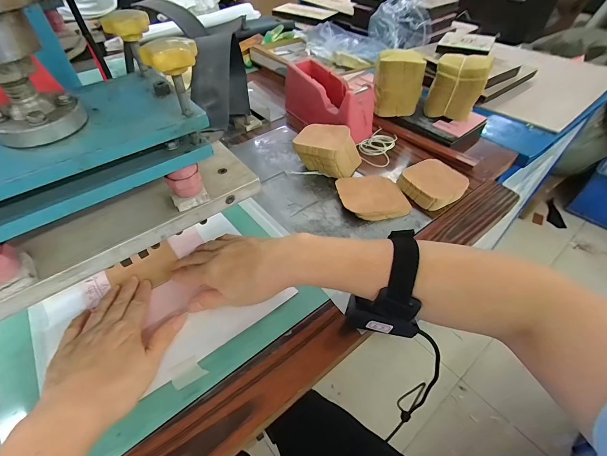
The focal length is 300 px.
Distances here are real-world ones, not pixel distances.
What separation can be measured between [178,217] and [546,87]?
85.9 cm

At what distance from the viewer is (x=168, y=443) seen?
0.842 feet

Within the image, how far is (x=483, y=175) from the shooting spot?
507mm

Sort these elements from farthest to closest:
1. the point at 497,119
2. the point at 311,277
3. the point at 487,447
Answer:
the point at 487,447 > the point at 497,119 > the point at 311,277

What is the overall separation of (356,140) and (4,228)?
1.673 feet

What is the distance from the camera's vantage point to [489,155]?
0.524 metres

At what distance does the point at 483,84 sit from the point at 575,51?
1.342m

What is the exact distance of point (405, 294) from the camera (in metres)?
0.259

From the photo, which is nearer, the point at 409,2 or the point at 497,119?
the point at 497,119

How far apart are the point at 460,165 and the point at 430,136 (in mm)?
79

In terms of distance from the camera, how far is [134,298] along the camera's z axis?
32.6 cm

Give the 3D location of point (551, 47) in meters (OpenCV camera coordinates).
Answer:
(1.040, -0.755, 1.324)

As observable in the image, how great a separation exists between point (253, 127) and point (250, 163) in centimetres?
11.0

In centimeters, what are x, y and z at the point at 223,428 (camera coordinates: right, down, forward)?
(-7.1, 17.9, 26.4)

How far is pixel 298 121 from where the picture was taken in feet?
2.091

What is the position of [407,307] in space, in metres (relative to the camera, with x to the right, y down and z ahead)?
(0.089, 0.069, 0.262)

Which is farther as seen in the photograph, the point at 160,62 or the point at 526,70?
the point at 526,70

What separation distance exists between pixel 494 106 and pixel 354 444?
3.205 ft

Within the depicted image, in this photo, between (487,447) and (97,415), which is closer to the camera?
(97,415)

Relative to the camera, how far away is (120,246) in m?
0.271

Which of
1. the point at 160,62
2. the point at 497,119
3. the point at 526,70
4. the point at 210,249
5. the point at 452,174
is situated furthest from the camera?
the point at 526,70

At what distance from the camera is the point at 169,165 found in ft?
0.847

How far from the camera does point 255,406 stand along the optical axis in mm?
278
